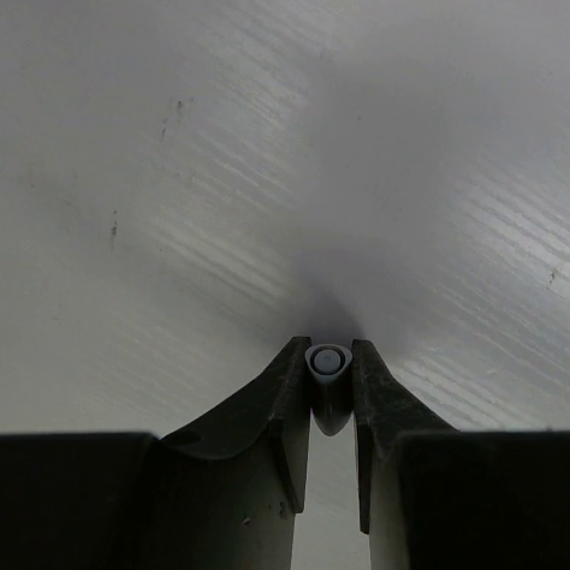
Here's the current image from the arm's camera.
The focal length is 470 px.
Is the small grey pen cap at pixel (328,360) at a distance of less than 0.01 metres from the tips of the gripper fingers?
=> No
